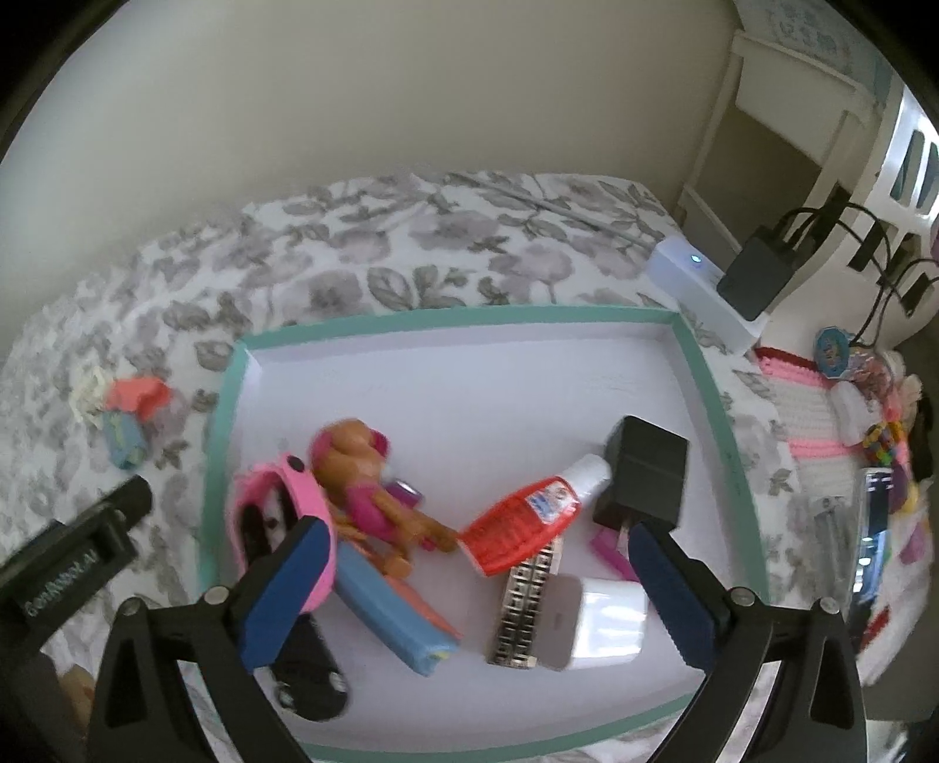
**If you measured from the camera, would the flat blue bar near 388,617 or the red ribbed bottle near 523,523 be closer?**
The flat blue bar.

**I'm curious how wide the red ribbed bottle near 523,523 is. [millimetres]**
27mm.

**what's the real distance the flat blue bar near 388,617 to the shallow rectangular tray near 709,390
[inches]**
8.4in.

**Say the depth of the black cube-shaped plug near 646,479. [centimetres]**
15.3cm.

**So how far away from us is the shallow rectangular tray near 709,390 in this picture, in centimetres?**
19.2cm.

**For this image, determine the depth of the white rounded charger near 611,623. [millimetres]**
124mm.

